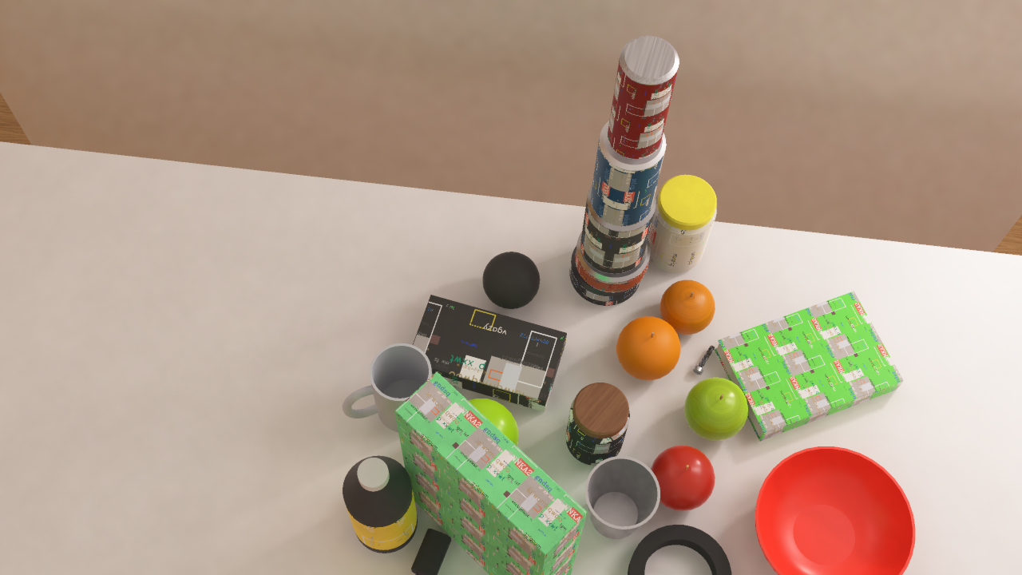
The cup seen at (621, 496) sits 1.41 m from the camera.
The depth gap between the ball seen at (511, 280) and the farther point (358, 172) is 0.50 m.
The Euclidean distance from point (486, 475) to the jar seen at (597, 423) measures 0.24 m.
Comparing how far the jar seen at (597, 423) and point (486, 475) are from the camera, the nearer is point (486, 475).
The straight-line distance between the ball seen at (511, 280) and the book seen at (808, 365) is 0.35 m.
The camera is separated from the book seen at (808, 365) by 1.46 m.
